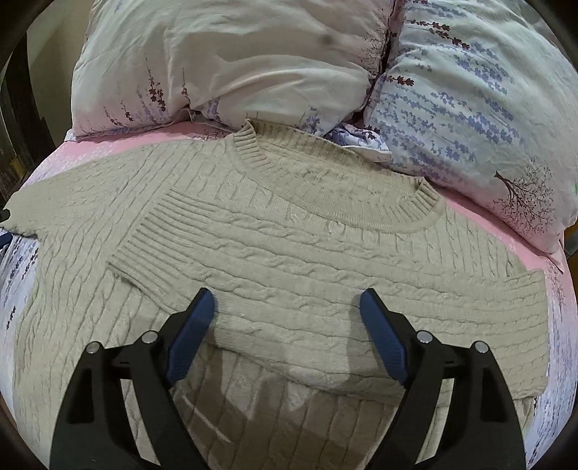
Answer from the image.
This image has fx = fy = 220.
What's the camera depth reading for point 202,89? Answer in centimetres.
17.6 centimetres
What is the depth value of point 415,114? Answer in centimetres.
16.4 centimetres
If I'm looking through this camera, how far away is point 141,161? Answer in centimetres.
18.6 centimetres
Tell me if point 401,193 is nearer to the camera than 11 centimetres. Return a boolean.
False
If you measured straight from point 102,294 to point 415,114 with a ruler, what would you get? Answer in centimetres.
29.7 centimetres
